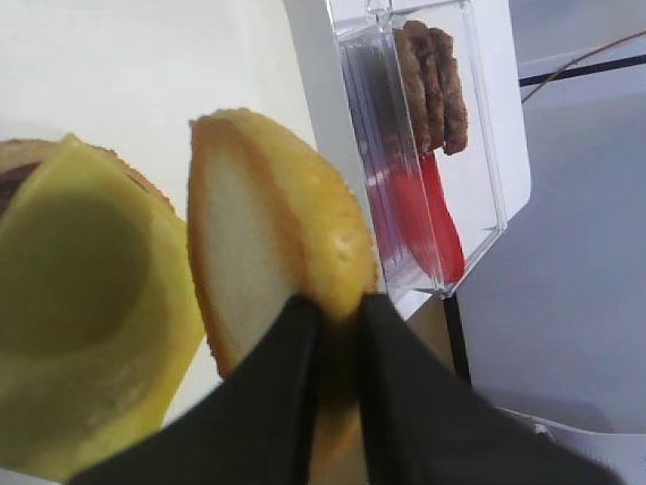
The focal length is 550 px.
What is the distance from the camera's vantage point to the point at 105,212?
17.6 cm

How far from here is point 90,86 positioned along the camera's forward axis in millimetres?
225

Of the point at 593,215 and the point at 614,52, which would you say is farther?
the point at 593,215

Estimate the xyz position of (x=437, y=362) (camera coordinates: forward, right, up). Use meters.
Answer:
(0.088, 0.018, -0.019)

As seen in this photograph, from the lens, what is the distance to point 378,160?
39.8 centimetres

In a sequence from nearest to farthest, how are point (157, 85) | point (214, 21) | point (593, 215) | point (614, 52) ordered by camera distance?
point (157, 85) < point (214, 21) < point (614, 52) < point (593, 215)

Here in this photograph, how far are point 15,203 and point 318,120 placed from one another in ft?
0.69

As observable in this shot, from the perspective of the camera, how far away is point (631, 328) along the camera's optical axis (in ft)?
5.26

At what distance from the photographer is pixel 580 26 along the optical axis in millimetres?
1186

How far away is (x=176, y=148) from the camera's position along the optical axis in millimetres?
258

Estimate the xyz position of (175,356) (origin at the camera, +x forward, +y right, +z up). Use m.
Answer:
(0.200, -0.052, -0.040)

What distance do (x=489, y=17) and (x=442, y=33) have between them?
0.778 feet

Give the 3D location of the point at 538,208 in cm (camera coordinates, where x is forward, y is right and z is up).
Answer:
(159.2, 62.0, 9.8)

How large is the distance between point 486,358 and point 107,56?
190.7 centimetres

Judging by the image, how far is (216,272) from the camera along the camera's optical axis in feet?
0.50

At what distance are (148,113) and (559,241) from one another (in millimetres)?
1559

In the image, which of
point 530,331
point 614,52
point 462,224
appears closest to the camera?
point 462,224

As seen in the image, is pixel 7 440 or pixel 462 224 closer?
pixel 7 440

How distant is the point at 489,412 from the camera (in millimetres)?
73

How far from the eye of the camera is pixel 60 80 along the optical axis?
21.5 cm

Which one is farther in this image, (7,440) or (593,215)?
(593,215)

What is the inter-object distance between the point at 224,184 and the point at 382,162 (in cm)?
27.8

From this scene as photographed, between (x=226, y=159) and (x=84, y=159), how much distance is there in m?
0.06
